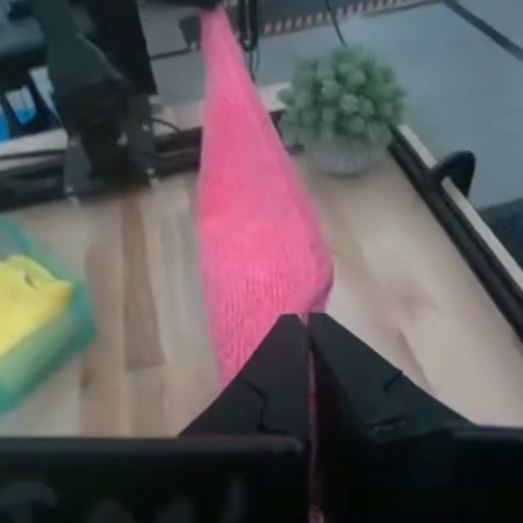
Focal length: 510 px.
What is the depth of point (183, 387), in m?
0.458
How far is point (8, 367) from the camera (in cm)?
44.4
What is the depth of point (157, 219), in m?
0.624
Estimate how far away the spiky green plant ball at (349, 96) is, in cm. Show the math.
True span ≈ 14.1 cm
Edges: (280, 93), (402, 100)
Span in pixels = √((402 - 280)² + (100 - 93)²) = 122 px
Depth = focal length × true span / span in pixels = 510 × 14.1 / 122 = 58.9 cm
